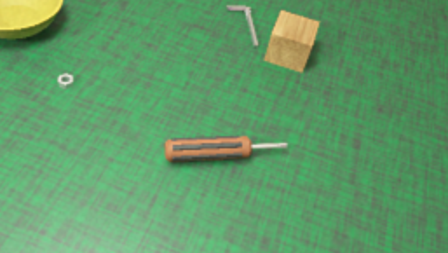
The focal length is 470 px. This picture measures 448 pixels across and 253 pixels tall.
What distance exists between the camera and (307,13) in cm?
58.5

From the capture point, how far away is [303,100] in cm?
48.2

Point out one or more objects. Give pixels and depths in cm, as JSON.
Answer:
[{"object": "hex key", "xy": [250, 21], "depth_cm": 54.6}, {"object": "block", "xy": [291, 40], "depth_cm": 48.5}, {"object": "bowl", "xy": [9, 2], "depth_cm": 50.3}, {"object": "screwdriver", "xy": [211, 149], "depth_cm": 39.8}]

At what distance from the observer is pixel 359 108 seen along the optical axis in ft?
1.594

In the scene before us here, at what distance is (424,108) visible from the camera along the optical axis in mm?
501

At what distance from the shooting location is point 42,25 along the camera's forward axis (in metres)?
0.457

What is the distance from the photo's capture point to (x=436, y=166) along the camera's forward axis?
0.450 meters

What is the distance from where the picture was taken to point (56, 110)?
0.422 meters

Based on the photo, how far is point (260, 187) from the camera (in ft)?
1.319
